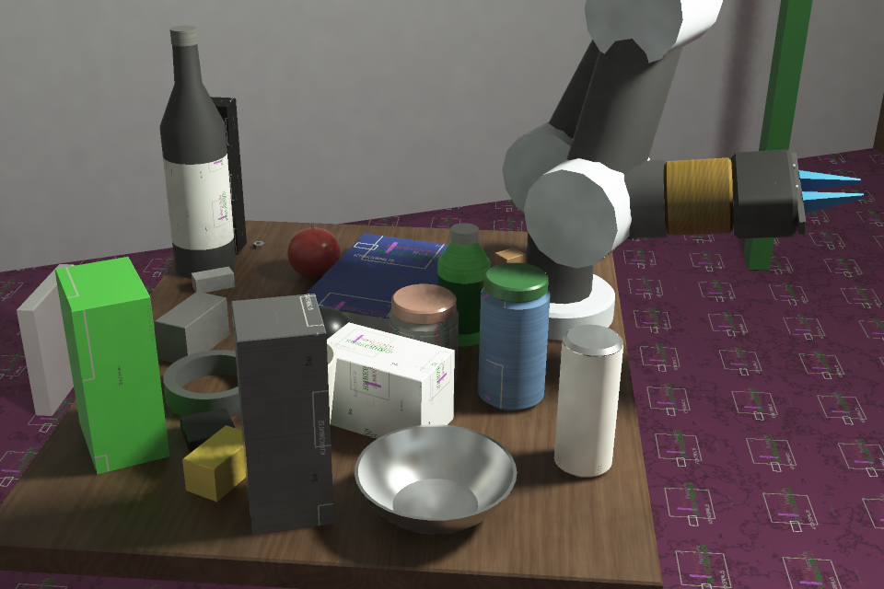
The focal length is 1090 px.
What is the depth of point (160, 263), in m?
3.54
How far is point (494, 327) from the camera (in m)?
1.04
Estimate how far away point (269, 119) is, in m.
3.60
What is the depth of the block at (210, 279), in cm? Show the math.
Actual size ≈ 4.8 cm
Endpoints: (193, 283), (233, 276)
Size in the image = √((233 - 193)² + (283 - 276)²) = 41 px
Depth = focal length · actual size / size in the image = 1090 · 4.8 / 41 = 127.6 cm
